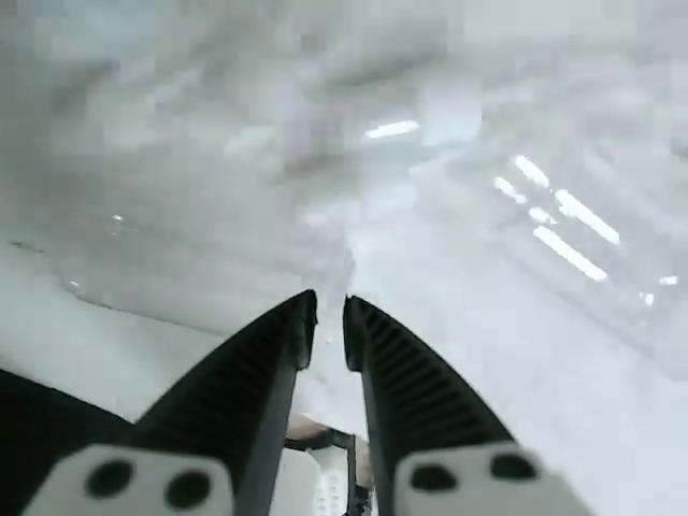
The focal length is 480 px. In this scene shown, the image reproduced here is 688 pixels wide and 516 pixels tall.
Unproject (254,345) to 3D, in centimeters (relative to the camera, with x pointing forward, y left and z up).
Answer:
(11.4, 2.4, -2.0)

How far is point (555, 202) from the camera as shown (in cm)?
16.4

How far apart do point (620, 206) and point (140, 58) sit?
0.527ft

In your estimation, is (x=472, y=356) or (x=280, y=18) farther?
(x=472, y=356)

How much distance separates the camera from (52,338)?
23.0cm

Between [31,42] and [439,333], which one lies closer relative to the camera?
[31,42]

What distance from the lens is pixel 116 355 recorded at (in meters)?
0.236

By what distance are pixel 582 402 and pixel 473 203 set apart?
12.3 cm

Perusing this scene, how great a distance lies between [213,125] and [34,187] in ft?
0.250

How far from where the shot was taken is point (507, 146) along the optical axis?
0.511 ft

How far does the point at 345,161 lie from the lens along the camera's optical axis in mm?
164

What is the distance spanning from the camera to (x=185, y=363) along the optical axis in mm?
237

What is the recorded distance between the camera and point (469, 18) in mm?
136

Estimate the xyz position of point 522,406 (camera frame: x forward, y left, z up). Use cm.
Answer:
(23.3, -8.1, -7.1)

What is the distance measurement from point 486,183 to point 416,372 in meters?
0.082

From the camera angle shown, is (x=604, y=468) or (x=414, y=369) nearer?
(x=414, y=369)

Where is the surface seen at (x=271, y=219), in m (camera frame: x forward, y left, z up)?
(0.181, 0.031, 0.014)

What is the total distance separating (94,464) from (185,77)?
0.118 meters

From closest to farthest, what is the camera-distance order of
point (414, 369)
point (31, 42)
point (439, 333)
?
point (414, 369) → point (31, 42) → point (439, 333)

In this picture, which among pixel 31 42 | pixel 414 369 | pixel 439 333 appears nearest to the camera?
pixel 414 369

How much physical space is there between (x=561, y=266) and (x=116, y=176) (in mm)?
165

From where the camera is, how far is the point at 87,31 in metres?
0.144

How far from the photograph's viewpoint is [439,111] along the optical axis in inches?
5.84
